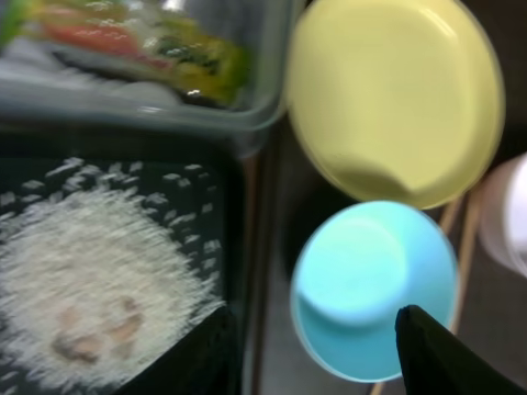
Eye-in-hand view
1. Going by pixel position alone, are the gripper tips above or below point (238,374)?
above
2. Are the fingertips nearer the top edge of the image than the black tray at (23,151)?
no
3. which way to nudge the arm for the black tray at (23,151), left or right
left
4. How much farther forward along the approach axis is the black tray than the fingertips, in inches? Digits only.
5.0
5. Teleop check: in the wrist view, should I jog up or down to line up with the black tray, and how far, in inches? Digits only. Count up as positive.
0.2
